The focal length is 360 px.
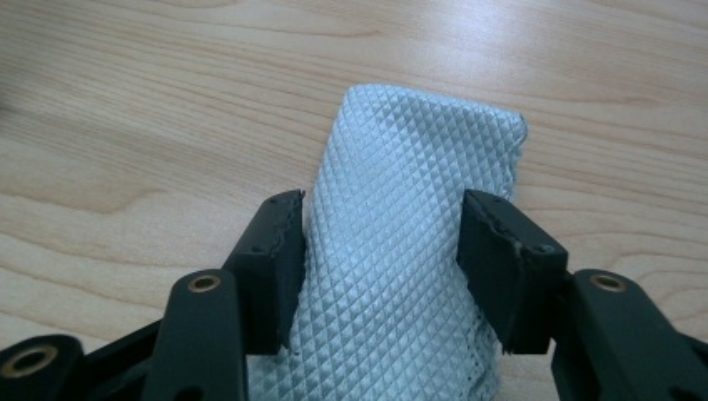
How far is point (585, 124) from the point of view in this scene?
0.139 meters

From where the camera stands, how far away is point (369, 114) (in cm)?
10.2

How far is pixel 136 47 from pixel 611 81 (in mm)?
196

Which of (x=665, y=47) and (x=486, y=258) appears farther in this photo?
(x=665, y=47)

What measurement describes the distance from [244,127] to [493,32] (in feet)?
0.375

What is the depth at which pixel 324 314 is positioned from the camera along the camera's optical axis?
0.272ft

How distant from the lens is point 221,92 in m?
0.138

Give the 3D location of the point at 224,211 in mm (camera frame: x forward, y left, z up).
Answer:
(117, 41, -4)

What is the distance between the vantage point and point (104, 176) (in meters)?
0.121

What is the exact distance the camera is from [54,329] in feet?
0.326

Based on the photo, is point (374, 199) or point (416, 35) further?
point (416, 35)

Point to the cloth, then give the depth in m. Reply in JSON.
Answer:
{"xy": [418, 151], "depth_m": 0.096}

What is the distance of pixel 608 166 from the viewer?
13.1 cm

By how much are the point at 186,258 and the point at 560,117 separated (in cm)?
14.3

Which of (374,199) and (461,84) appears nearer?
(374,199)

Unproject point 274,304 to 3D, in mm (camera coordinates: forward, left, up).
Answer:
(68, 15, -20)

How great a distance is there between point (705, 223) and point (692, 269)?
0.068 ft

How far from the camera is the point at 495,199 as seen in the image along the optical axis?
0.084 m
